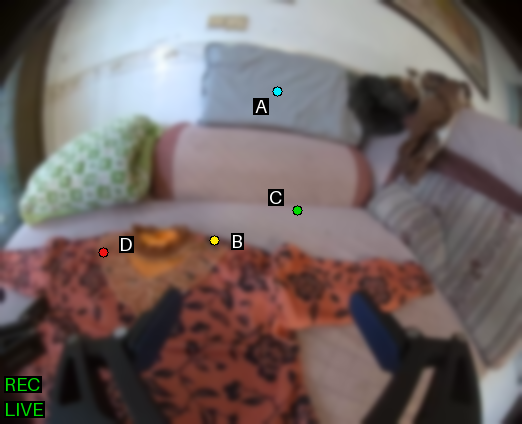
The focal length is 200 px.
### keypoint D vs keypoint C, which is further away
Keypoint C

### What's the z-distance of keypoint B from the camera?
402 millimetres

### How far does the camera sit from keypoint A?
604 millimetres

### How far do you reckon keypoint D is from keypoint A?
727 millimetres

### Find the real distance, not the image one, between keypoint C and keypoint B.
308 millimetres

